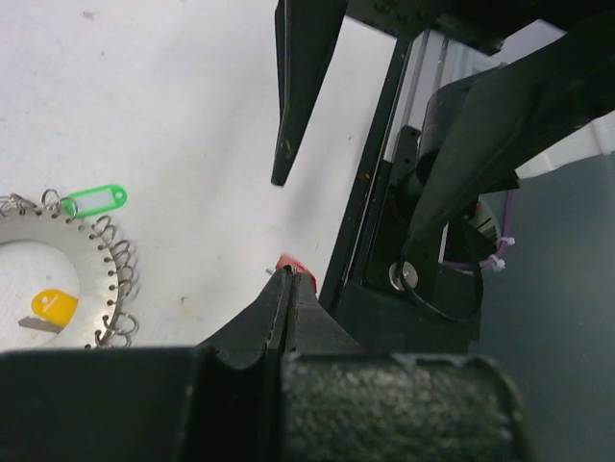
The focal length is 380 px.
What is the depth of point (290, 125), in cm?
13.6
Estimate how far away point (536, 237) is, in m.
0.428
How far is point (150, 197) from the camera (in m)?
0.329
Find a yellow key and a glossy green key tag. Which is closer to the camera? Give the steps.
Yellow key: at (56, 307), depth ≈ 27.6 cm
Glossy green key tag: at (94, 201), depth ≈ 31.4 cm
Compare the depths: 27.6 < 31.4
Closer: yellow key
